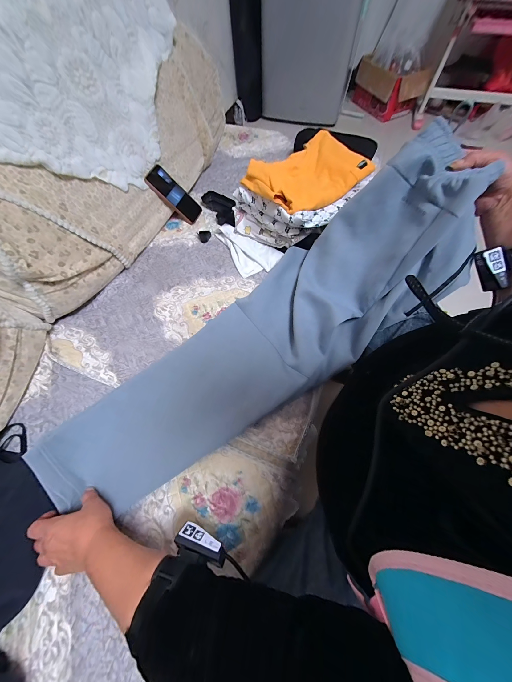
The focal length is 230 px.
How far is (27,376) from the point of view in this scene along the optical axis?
482 mm

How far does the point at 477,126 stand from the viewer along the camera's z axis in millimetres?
1686

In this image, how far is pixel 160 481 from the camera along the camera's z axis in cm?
42.0

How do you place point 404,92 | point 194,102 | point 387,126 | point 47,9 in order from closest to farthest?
point 47,9 → point 194,102 → point 404,92 → point 387,126

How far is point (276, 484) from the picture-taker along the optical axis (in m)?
0.43

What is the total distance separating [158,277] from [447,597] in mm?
684

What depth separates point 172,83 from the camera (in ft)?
1.99

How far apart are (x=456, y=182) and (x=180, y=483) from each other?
68.0 cm

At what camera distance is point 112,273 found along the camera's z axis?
0.58 metres

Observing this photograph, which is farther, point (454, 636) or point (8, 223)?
point (8, 223)

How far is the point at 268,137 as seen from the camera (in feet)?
2.67

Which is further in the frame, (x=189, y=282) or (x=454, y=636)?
(x=189, y=282)

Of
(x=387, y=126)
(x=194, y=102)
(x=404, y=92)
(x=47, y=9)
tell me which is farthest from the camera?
(x=387, y=126)

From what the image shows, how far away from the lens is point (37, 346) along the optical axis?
19.80 inches

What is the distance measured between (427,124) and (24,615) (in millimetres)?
2929

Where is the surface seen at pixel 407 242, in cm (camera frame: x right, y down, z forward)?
(27.5, -17.9, 42.2)

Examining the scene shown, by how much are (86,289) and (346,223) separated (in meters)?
0.59

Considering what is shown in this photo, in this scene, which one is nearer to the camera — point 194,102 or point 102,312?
point 102,312

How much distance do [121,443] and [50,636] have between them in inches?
10.29

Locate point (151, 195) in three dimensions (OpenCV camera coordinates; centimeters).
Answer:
(-28.1, -39.1, 62.4)

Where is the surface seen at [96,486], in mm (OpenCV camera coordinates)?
(-283, 258, 413)

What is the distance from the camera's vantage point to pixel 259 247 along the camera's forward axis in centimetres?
63.2

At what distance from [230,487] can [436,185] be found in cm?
61.9
